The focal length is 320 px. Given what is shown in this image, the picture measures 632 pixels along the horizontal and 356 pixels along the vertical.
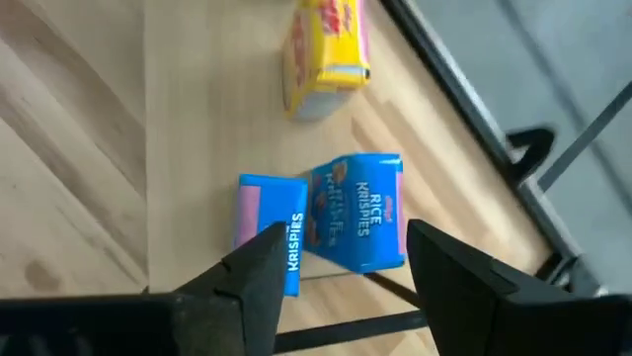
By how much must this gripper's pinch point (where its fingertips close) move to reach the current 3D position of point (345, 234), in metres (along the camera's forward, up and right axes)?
(0.104, -0.019, 0.005)

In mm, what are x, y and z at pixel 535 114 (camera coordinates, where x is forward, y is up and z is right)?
(1606, 324, 1082)

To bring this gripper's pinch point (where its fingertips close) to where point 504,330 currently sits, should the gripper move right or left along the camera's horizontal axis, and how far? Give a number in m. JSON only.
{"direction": "right", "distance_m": 0.023}

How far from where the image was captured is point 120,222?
0.310 meters

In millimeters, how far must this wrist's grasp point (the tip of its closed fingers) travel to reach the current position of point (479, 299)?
49

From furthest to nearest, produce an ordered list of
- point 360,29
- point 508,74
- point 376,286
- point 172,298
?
point 508,74 > point 376,286 > point 360,29 > point 172,298

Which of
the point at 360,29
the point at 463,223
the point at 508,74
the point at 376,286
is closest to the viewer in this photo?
the point at 360,29

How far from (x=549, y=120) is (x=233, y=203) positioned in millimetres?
1857

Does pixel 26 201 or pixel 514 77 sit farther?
pixel 514 77

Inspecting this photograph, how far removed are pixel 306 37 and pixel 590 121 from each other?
6.902 ft

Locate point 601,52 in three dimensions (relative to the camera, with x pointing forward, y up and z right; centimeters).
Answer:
(176.7, 69.7, 155.9)

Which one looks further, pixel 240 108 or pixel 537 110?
pixel 537 110

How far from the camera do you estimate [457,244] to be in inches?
3.30

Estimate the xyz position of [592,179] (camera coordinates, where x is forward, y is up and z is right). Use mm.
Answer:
(1700, -6, 1449)

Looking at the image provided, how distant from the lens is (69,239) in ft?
0.974

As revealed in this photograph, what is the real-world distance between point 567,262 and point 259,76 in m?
0.480

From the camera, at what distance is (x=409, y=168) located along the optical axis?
1.313ft

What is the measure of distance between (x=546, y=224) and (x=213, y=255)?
44.4cm

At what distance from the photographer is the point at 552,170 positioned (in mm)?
1623

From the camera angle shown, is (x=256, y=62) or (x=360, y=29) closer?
(x=360, y=29)

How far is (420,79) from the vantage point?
411 mm

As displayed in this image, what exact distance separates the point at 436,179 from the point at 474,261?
0.357 m

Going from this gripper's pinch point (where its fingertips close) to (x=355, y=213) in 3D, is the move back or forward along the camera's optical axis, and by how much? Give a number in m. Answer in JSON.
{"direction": "forward", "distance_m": 0.091}

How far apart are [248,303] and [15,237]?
0.346 metres

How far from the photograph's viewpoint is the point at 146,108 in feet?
0.922

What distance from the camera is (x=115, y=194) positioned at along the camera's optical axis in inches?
12.19

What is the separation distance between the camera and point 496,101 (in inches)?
60.56
